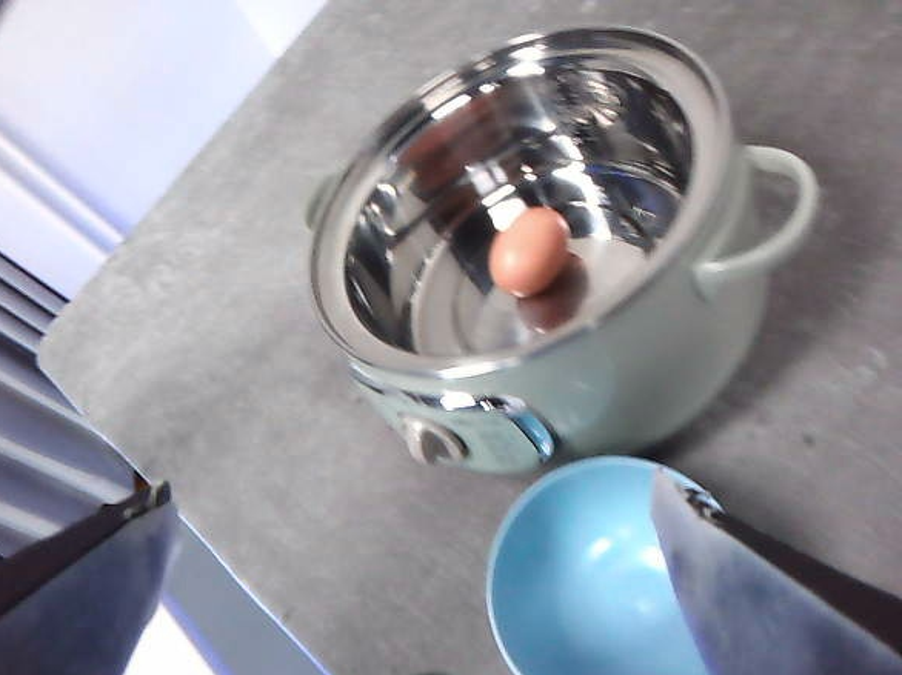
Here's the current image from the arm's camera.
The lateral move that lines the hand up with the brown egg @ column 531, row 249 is 2.6 in to the right.
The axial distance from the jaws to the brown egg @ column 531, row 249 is 11.3 in.
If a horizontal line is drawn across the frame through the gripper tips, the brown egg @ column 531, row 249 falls above it.
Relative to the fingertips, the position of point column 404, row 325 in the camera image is higher.
